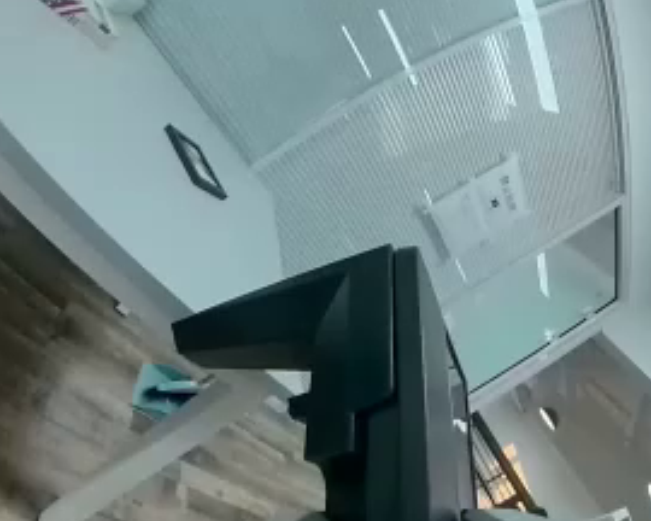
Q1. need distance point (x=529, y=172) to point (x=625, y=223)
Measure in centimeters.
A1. 88.8 cm

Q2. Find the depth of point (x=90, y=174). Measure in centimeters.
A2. 39.3 cm

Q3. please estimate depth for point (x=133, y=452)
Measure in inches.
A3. 22.1 in

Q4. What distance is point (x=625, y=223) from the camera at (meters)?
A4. 1.790 m

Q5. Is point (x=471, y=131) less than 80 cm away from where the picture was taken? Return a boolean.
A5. false

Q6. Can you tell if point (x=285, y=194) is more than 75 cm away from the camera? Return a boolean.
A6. true

